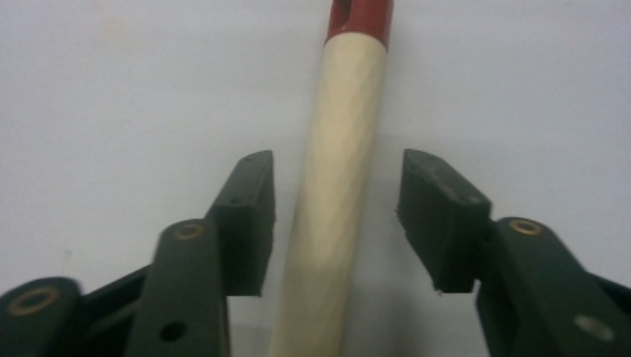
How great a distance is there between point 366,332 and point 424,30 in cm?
12.1

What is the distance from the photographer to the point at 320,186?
10.2 centimetres

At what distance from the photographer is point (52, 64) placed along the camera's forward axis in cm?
14.0

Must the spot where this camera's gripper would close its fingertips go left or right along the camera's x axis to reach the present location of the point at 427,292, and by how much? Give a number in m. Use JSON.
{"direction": "right", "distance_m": 0.029}

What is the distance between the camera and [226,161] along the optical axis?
0.407ft

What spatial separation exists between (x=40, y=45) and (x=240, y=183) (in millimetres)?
135

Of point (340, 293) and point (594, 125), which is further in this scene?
point (594, 125)

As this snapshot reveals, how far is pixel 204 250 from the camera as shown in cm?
6.4

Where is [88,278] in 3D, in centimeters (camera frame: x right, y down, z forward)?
(-8.1, 3.6, 11.4)

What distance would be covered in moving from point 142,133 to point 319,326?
100 mm

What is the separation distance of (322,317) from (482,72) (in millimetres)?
112

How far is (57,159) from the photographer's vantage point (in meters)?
0.128

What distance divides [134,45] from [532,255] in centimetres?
16.2

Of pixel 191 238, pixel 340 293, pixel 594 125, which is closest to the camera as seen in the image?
pixel 191 238

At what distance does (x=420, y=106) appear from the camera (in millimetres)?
127

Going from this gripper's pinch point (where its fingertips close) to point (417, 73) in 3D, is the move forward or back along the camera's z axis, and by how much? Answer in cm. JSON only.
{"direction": "forward", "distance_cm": 1.9}

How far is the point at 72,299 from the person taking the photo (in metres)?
0.055

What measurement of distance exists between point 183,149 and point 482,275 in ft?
0.359

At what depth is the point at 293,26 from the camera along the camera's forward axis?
0.140 meters

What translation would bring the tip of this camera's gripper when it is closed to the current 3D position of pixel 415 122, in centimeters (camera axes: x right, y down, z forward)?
(3.0, -2.8, 1.3)

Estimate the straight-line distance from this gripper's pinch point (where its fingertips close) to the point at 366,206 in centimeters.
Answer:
1.1

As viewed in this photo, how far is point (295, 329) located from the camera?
9.4 centimetres

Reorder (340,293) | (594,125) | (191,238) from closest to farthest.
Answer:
1. (191,238)
2. (340,293)
3. (594,125)

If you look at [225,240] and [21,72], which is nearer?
[225,240]

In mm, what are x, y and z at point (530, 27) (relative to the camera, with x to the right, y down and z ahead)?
(91, -63, 135)

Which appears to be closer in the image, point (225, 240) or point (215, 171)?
point (225, 240)

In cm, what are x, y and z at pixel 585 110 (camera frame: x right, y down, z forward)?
(10.4, -2.6, 12.4)
